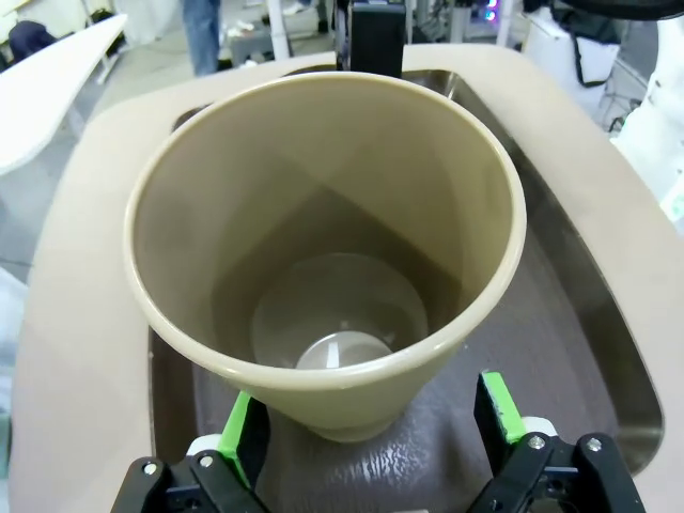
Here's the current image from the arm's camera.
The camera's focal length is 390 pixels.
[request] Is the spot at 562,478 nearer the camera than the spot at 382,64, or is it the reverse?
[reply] The spot at 562,478.
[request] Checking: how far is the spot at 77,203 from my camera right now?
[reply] 31.4 centimeters.
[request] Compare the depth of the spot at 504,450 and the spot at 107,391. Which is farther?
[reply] The spot at 107,391.
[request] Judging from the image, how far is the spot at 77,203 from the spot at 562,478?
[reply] 40.9 centimeters.
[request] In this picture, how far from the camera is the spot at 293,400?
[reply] 6.5 centimeters.
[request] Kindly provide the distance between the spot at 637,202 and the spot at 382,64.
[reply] 27.4 centimeters.
